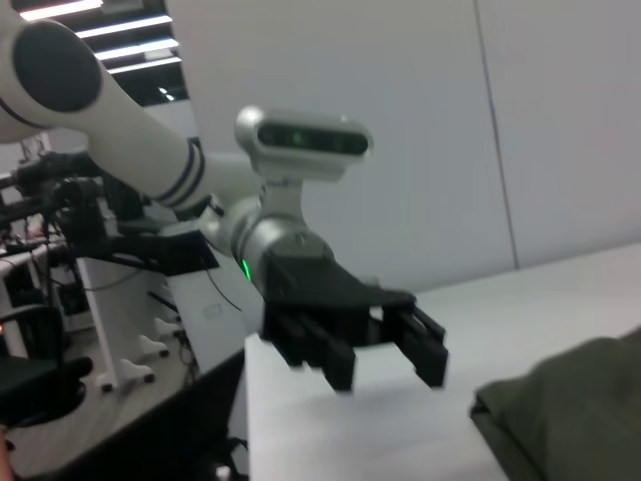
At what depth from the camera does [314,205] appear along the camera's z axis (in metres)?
0.842

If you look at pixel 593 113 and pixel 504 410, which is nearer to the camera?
pixel 504 410

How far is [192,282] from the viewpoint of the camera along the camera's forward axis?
1737 mm

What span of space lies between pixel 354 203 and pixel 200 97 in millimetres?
249

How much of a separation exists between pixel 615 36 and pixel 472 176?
27.9 centimetres

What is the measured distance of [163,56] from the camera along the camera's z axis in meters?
4.673

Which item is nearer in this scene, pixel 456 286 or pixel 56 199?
pixel 456 286

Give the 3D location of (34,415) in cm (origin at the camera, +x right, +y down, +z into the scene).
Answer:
(-91.3, 54.0, 191.9)

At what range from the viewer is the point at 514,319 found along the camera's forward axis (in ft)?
2.170

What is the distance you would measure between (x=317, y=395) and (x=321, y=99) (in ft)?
1.371

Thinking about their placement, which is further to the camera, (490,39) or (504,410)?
(490,39)

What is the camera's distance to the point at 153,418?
0.677 metres

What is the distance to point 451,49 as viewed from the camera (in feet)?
2.720

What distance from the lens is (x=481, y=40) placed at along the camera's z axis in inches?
32.77

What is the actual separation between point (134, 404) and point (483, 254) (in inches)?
93.85

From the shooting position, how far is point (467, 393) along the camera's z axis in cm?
50.9

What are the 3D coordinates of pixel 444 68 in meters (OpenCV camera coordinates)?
(0.161, -0.237, 0.832)

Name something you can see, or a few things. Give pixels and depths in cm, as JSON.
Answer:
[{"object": "shirt", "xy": [571, 411], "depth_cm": 41.9}]
